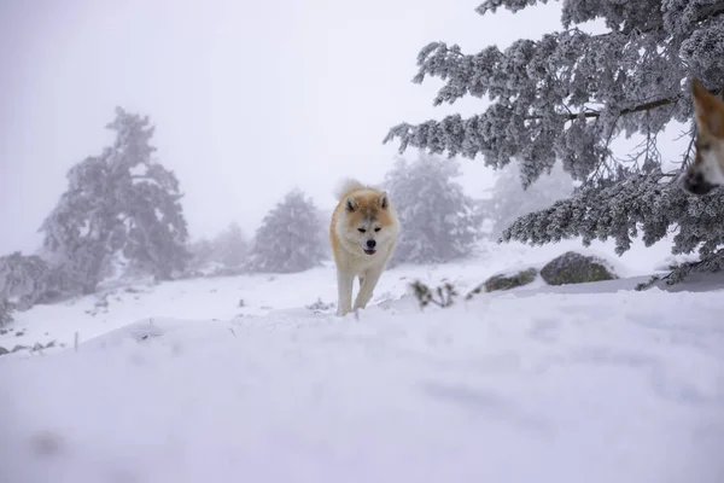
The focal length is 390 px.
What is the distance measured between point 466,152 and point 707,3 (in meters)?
2.86

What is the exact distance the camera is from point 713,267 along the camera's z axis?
4.67 m

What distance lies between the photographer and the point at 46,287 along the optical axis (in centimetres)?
1931

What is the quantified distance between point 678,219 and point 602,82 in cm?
206

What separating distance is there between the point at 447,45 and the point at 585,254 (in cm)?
615

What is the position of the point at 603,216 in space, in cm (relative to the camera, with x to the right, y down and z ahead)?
(265, -27, 430)

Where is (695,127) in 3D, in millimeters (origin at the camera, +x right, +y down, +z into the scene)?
(4072, -1392, 4789)

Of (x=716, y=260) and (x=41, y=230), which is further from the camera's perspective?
(x=41, y=230)

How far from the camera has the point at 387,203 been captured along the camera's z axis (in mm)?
6430

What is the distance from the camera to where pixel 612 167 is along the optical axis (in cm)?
614

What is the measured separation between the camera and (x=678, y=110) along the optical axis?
545 centimetres

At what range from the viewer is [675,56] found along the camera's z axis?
4.74 metres

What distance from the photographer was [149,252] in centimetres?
2239

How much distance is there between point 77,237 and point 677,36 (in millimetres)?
24992

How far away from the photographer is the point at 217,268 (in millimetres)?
24406

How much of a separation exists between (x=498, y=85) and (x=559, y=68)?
0.73 meters

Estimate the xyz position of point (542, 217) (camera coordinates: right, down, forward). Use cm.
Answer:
(215, -28, 468)

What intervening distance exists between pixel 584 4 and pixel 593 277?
5.45m

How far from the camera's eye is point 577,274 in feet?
28.4

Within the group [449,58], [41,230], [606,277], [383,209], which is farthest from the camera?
[41,230]

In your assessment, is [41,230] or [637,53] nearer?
[637,53]

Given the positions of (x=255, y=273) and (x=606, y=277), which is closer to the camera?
(x=606, y=277)

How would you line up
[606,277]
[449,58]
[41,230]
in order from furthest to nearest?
1. [41,230]
2. [606,277]
3. [449,58]
